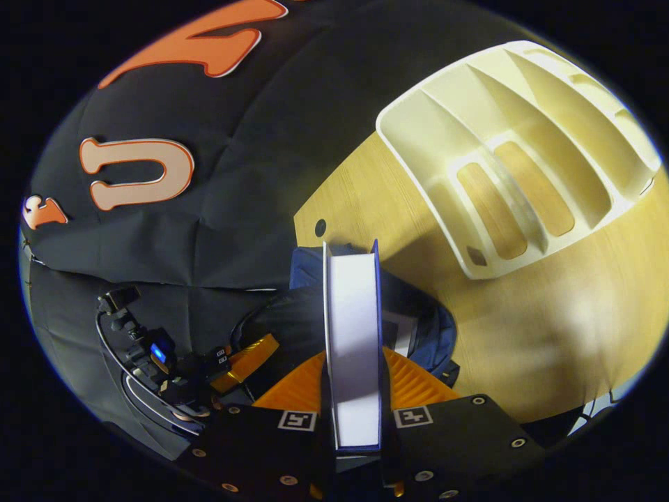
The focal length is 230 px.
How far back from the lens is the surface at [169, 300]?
about 673 mm
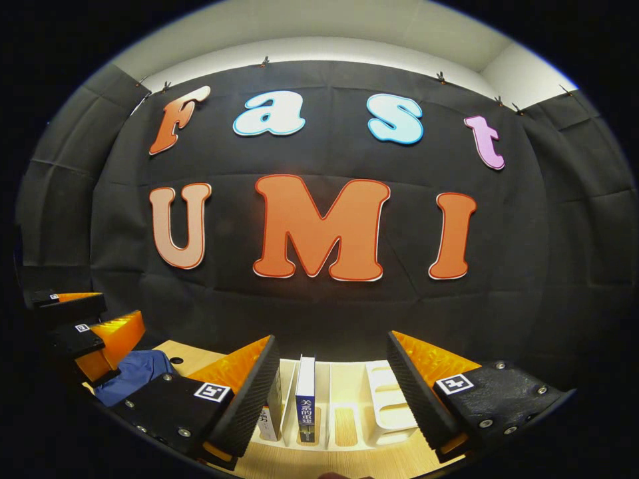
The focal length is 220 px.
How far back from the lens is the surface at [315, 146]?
about 608 mm
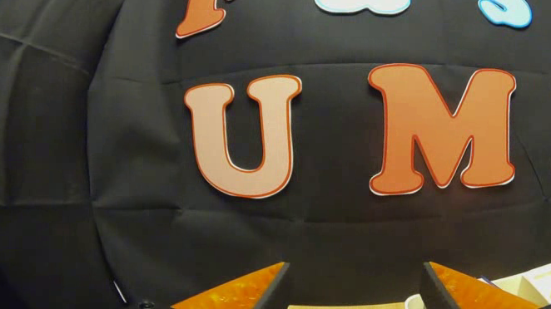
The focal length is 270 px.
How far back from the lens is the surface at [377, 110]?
about 519 mm
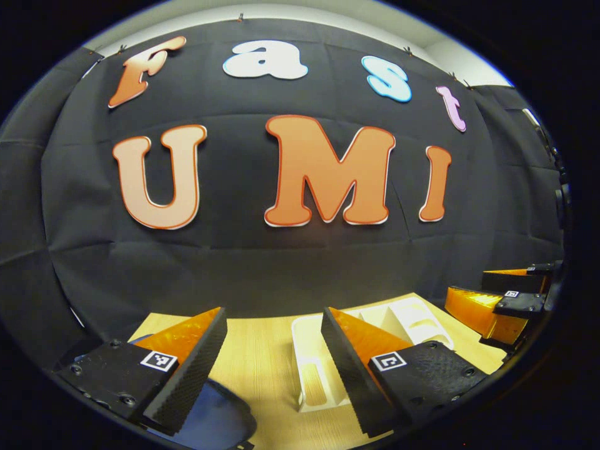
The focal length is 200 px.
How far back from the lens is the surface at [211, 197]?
about 436 mm
